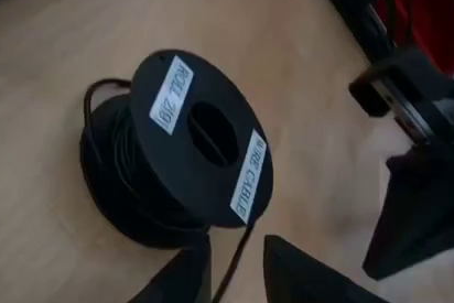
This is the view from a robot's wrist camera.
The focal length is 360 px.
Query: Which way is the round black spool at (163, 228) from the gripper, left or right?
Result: My answer: left.
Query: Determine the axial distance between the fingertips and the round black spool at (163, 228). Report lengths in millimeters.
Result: It's 10 mm.
